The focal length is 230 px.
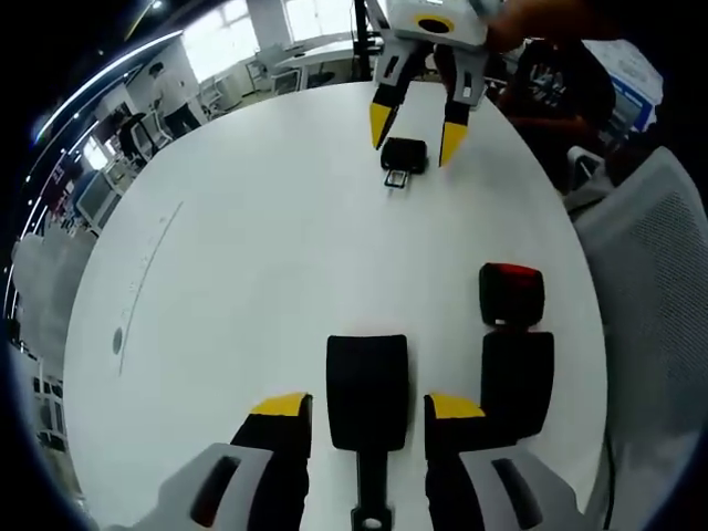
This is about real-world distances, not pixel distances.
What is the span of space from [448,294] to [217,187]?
33.6 cm

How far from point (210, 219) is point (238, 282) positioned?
0.122 meters

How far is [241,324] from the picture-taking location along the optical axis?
0.180 metres

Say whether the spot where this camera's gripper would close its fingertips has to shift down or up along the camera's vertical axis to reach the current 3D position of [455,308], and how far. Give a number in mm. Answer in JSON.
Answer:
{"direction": "up", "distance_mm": 39}

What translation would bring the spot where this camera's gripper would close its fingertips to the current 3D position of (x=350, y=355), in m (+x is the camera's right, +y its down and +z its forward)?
(-0.013, -0.016, 0.017)

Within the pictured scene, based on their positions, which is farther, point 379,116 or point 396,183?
point 396,183

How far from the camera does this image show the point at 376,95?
0.544 ft

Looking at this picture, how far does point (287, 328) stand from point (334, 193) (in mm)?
146

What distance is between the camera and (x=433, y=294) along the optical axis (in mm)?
176

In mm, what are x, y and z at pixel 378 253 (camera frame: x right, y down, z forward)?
(10, -24, 197)

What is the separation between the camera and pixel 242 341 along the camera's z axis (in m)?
0.173

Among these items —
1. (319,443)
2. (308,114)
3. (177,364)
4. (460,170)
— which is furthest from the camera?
(308,114)

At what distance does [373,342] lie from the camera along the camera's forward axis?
0.449 ft

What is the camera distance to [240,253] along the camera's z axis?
0.213 metres

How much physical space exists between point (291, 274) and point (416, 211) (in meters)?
0.129

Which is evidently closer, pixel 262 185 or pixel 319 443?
pixel 319 443

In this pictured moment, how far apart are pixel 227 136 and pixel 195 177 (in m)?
0.140

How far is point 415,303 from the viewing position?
0.574ft

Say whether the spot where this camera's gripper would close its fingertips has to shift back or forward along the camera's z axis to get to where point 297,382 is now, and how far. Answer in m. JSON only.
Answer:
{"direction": "forward", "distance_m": 0.041}

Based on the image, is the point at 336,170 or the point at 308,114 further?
the point at 308,114

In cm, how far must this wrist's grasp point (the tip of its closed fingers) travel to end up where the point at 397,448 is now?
4.5

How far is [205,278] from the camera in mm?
206

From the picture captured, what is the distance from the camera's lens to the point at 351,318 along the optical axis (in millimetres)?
174

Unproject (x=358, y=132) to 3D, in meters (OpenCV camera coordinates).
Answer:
(-0.011, -0.218, 0.292)

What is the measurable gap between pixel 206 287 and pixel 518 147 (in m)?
0.452

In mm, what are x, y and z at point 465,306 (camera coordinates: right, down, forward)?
(76, 19, 169)

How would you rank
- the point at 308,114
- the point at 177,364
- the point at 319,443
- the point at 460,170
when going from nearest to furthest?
the point at 319,443 → the point at 177,364 → the point at 460,170 → the point at 308,114
